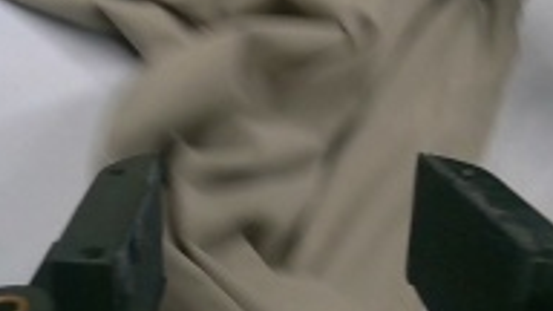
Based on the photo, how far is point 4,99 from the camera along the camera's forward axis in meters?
0.187

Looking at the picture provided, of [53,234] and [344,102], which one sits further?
[344,102]

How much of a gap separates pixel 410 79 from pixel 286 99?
0.064 m

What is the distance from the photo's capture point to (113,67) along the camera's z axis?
213 mm

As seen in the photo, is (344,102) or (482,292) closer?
(482,292)

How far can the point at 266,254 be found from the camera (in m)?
0.198

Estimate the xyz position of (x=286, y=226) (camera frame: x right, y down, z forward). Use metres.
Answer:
(0.003, 0.023, 0.204)

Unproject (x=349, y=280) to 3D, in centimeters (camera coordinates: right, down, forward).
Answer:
(2.3, 4.0, 20.2)

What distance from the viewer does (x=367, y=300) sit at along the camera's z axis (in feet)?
0.655

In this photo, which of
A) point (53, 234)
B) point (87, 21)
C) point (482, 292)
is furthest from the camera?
point (87, 21)

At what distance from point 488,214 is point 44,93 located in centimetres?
14.9

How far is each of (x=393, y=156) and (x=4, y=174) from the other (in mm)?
137

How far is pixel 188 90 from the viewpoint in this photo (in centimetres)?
19.9

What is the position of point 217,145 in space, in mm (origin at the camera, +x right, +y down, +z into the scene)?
(-20, -3, 206)

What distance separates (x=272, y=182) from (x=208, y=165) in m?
0.026

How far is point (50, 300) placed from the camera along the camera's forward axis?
0.071 meters

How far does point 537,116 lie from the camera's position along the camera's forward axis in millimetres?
304

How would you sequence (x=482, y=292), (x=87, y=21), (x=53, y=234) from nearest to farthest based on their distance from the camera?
(x=482, y=292) < (x=53, y=234) < (x=87, y=21)

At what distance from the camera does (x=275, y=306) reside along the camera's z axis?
177 millimetres

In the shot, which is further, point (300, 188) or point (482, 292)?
point (300, 188)

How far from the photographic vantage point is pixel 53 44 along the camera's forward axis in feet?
0.683
